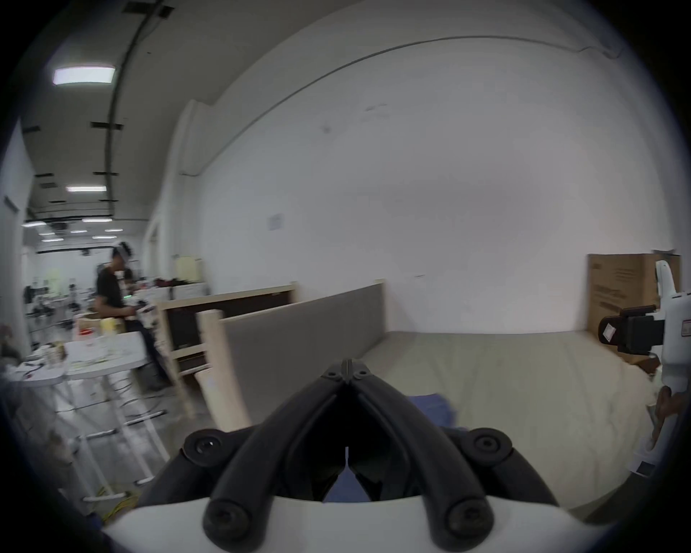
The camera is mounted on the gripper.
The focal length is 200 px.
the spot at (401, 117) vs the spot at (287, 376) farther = spot at (401, 117)
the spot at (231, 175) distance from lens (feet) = 9.3
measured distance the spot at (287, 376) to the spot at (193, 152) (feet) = 18.3
